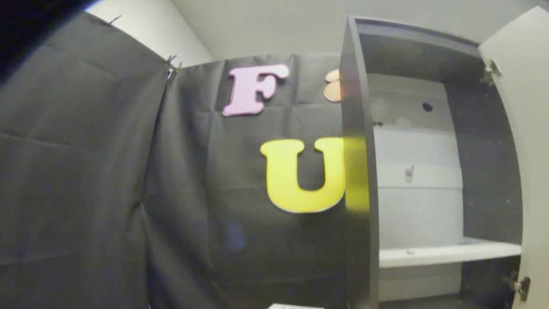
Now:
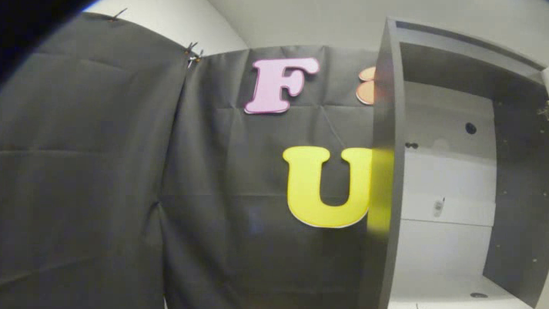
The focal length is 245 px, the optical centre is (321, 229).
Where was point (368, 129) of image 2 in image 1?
[337, 121]
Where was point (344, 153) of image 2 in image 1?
[317, 143]
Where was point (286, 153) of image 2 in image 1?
[263, 147]
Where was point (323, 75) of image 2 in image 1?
[293, 79]
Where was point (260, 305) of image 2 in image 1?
[247, 297]
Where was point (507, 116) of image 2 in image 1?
[458, 93]
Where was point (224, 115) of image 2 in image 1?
[203, 118]
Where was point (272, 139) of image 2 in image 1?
[250, 137]
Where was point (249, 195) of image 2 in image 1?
[229, 188]
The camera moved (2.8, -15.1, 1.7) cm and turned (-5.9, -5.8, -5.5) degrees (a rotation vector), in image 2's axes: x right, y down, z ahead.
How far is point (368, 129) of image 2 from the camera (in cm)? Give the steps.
Same point in image 1: (337, 121)
Lens distortion: too large to triangulate
Depth by eye ~ 82.1 cm
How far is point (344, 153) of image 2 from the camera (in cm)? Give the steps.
Same point in image 1: (317, 143)
Lens distortion: too large to triangulate
Depth by eye ~ 81.6 cm
